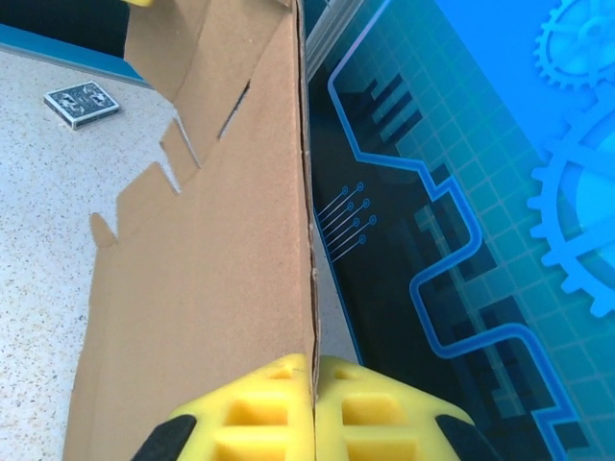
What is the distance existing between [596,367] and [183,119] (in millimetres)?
478

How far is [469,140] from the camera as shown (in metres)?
0.538

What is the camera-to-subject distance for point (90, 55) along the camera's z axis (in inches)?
27.39

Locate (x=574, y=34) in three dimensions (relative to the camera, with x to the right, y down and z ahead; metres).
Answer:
(0.312, -0.235, 0.437)

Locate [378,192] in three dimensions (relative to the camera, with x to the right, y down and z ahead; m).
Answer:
(0.124, -0.075, 0.674)

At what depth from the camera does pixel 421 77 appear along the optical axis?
0.612 meters

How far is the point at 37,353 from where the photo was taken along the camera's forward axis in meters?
0.426

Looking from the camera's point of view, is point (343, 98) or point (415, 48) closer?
point (415, 48)

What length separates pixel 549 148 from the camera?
0.452 m

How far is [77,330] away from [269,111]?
433 millimetres

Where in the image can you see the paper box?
(211,269)

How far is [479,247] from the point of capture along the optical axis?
0.515 metres

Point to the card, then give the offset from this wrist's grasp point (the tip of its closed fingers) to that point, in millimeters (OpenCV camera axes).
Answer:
(82, 104), offset (-373, -248, 517)

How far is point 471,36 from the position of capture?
0.543m

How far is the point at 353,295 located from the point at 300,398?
2.146ft

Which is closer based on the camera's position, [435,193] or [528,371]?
[528,371]

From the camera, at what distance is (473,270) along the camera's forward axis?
0.521m

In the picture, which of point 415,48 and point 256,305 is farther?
point 415,48

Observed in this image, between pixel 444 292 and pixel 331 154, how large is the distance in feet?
1.242
